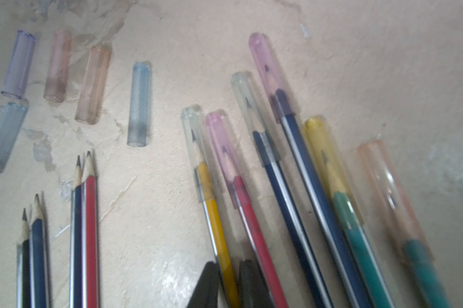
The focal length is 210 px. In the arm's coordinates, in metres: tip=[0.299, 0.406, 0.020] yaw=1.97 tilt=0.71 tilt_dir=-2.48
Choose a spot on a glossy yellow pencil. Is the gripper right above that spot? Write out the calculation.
Glossy yellow pencil: at (190, 123)
Where the gripper would land: (230, 277)
Error right in the picture ≈ -0.025 m
Error up in the picture ≈ 0.072 m
Picture right, in the arm's axes = (cos(yaw), sin(yaw)) = (cos(1.97), sin(1.97)) = (-0.389, 0.921)
Picture up, in the arm's axes = (-sin(yaw), cos(yaw)) = (-0.921, -0.389)
Move = error right * picture right + error up * picture up = -0.025 * (-0.389, 0.921) + 0.072 * (-0.921, -0.389) = (-0.057, -0.051) m
Target = tip + move = (0.299, 0.406) + (-0.057, -0.051) = (0.242, 0.355) m
Distance to move = sqrt((-0.057)^2 + (-0.051)^2) = 0.076 m
Lined up (within 0.02 m)? 0.076 >= 0.02, so no
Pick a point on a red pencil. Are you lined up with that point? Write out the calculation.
Red pencil: at (90, 298)
Where the gripper would land: (230, 277)
Error right in the picture ≈ -0.076 m
Error up in the picture ≈ -0.017 m
Picture right, in the arm's axes = (cos(yaw), sin(yaw)) = (cos(1.97), sin(1.97)) = (-0.389, 0.921)
Picture up, in the arm's axes = (-sin(yaw), cos(yaw)) = (-0.921, -0.389)
Move = error right * picture right + error up * picture up = -0.076 * (-0.389, 0.921) + (-0.017) * (-0.921, -0.389) = (0.045, -0.063) m
Target = tip + move = (0.299, 0.406) + (0.045, -0.063) = (0.344, 0.343) m
Distance to move = sqrt(0.045^2 + (-0.063)^2) = 0.077 m
Lined up (within 0.02 m)? 0.077 >= 0.02, so no
